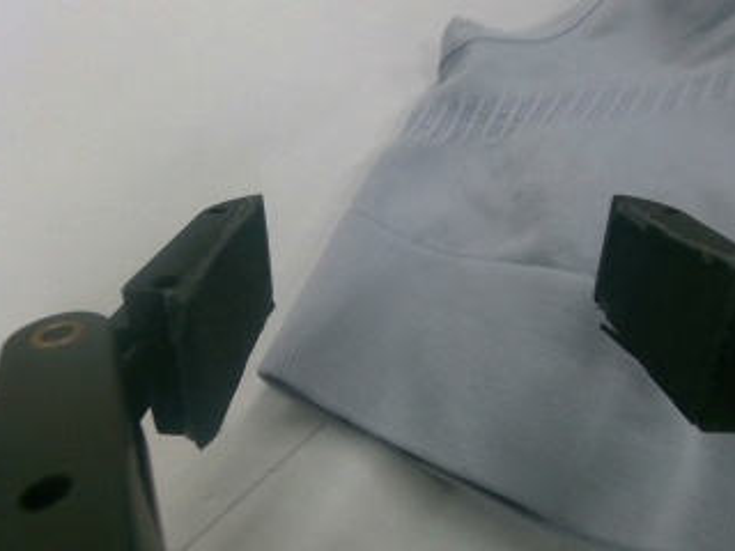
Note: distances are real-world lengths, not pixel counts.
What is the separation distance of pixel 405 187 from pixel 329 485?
0.098 meters

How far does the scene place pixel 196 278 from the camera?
0.267 feet

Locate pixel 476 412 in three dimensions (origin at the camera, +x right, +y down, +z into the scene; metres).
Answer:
(0.029, 0.036, 0.129)

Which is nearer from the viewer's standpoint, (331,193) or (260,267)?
(260,267)

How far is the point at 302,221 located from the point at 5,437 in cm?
11.6

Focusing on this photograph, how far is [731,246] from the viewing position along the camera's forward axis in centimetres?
7.9

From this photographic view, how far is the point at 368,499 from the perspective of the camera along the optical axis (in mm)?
132

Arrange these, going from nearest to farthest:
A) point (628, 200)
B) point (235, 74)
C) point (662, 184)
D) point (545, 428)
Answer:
point (628, 200), point (545, 428), point (662, 184), point (235, 74)

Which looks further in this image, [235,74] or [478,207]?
[235,74]

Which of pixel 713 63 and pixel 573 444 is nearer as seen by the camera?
pixel 573 444

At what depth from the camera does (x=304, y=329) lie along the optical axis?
14.3 centimetres

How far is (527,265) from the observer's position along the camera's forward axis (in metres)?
0.154

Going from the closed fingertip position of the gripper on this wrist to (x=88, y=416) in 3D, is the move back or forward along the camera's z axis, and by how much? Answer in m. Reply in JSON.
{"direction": "back", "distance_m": 0.047}

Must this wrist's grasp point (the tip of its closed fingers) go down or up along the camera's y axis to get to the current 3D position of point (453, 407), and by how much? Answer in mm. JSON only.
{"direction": "down", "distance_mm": 39}

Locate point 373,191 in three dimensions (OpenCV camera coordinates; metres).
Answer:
(0.002, -0.029, 0.172)

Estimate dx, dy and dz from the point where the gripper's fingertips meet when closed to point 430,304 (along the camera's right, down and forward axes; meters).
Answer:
(0.007, 0.013, 0.042)

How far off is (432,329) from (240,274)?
0.215 feet

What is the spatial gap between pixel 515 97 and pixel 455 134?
0.101 feet

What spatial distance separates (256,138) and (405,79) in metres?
0.066

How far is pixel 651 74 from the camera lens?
195 mm

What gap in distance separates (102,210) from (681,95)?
8.45 inches

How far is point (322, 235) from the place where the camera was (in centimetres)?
16.5

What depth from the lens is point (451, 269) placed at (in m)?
0.156

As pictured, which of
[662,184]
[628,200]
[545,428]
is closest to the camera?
[628,200]

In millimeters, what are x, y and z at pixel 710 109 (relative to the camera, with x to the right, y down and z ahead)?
(133, -64, 182)

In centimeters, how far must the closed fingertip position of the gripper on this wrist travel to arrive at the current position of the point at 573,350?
5.6

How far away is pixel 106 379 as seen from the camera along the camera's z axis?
66 mm
